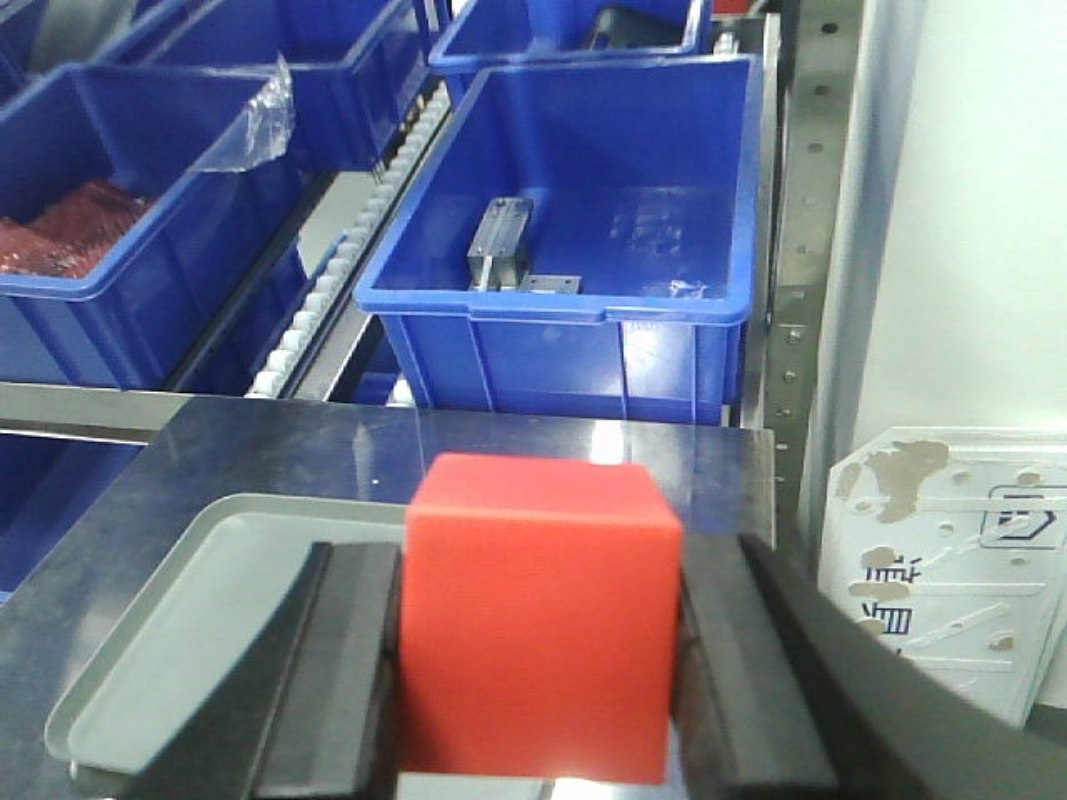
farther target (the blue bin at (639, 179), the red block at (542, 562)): the blue bin
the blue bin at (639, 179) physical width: 34.3 cm
